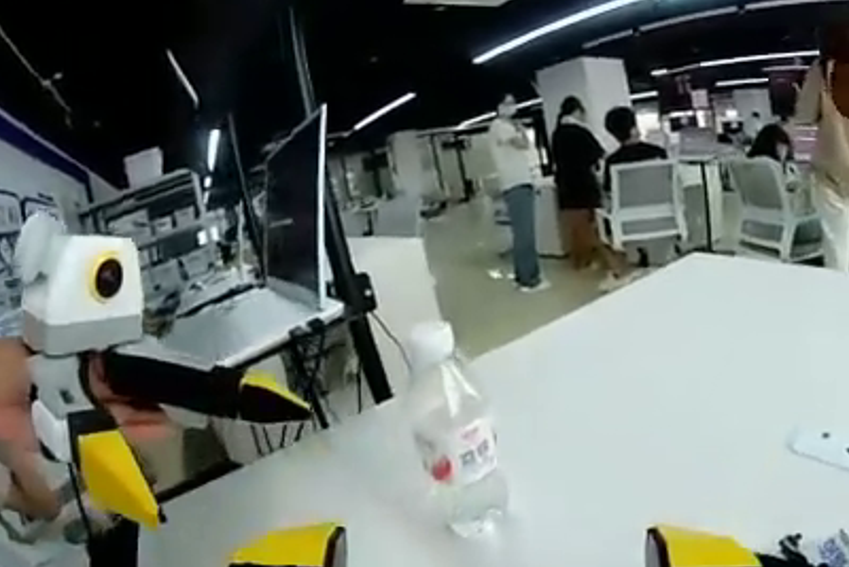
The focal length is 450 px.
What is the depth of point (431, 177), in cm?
523.1
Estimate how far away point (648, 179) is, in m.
2.608
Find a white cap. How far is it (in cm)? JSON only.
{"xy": [431, 338], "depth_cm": 28.7}
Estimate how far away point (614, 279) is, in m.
3.231
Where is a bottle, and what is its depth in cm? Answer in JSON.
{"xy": [446, 406], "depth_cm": 29.3}
